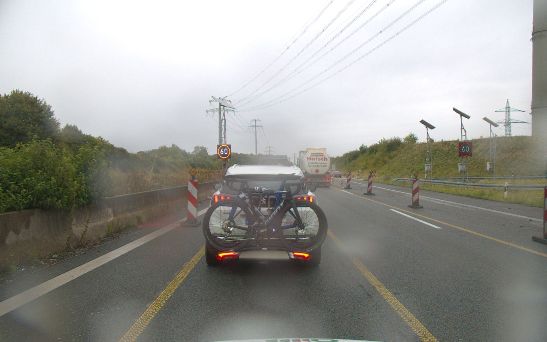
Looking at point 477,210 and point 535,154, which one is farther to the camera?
point 535,154

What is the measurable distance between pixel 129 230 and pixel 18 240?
431 centimetres

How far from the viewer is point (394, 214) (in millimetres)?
16027

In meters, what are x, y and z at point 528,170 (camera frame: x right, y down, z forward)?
(31.95, 0.20, 58.79)

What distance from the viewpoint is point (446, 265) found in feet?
24.6

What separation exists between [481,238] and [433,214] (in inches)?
233

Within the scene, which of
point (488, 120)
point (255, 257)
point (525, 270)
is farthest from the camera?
point (488, 120)

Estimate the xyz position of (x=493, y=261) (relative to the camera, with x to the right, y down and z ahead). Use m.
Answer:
(3.65, 1.51, 7.80)

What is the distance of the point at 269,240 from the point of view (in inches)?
246

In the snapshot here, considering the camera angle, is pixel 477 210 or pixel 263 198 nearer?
pixel 263 198

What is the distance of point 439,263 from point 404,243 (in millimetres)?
2168

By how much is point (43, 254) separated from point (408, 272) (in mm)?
5726

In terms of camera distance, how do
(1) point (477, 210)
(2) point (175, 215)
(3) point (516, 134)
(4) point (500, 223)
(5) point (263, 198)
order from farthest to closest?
(3) point (516, 134) → (1) point (477, 210) → (2) point (175, 215) → (4) point (500, 223) → (5) point (263, 198)

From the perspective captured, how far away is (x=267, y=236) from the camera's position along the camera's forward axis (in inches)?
236

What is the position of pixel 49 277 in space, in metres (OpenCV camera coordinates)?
(-3.23, 1.47, 6.51)

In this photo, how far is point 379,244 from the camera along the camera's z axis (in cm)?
962

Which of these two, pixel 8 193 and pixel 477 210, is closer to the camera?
pixel 8 193

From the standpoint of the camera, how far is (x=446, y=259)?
7987 millimetres

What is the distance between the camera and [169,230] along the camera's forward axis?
11.3 m

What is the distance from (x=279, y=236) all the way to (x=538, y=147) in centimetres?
6576

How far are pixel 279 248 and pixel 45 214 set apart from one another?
447 centimetres

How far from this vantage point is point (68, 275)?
6487mm

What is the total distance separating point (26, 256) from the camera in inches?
278
